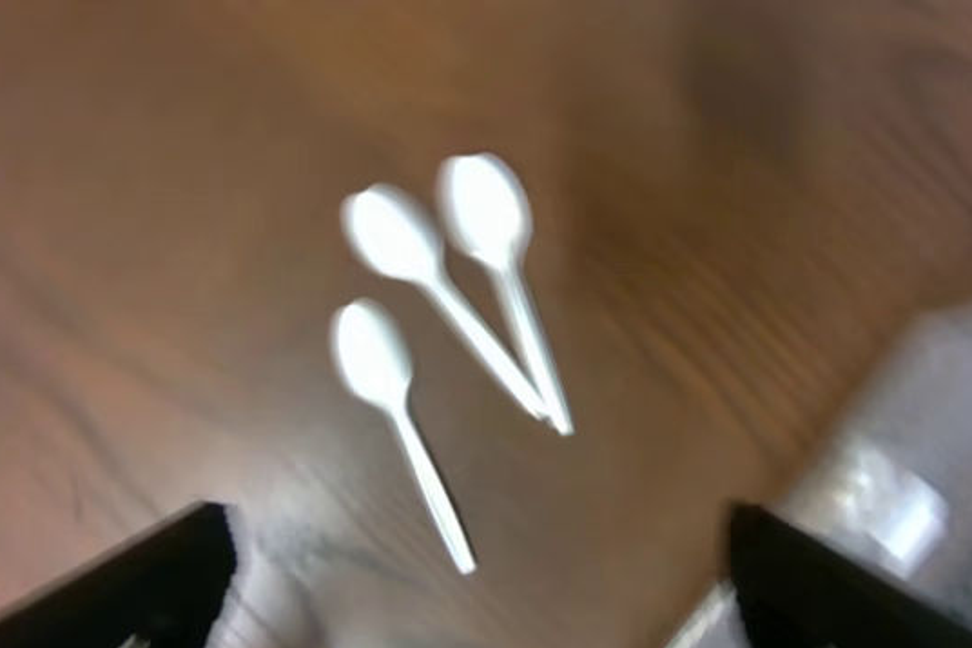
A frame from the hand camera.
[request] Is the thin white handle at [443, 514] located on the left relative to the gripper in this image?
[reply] Yes.
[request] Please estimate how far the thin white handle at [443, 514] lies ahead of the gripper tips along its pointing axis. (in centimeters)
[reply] Roughly 18.9cm ahead of the tips.
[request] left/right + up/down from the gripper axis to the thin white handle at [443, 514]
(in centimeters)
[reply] Move the gripper 1.8cm left and 17.6cm down.
